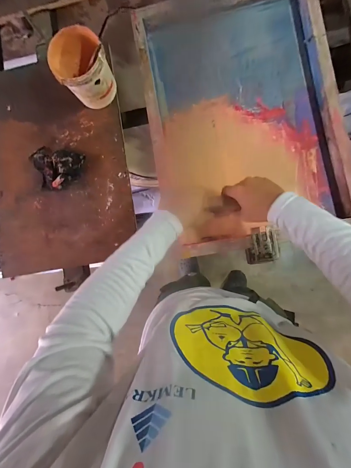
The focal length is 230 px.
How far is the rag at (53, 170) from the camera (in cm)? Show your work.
Opposite edges: (29, 158), (85, 158)
Actual span ≈ 15.3 cm
Span in pixels = 85 − 29 = 56 px
Depth = focal length × actual span / span in pixels = 230 × 15.3 / 56 = 62.8 cm
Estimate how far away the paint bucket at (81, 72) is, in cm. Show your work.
Opposite edges: (66, 26), (96, 109)
Actual span ≈ 22.4 cm
Span in pixels = √((96 − 66)² + (109 − 26)²) = 88 px
Depth = focal length × actual span / span in pixels = 230 × 22.4 / 88 = 58.5 cm
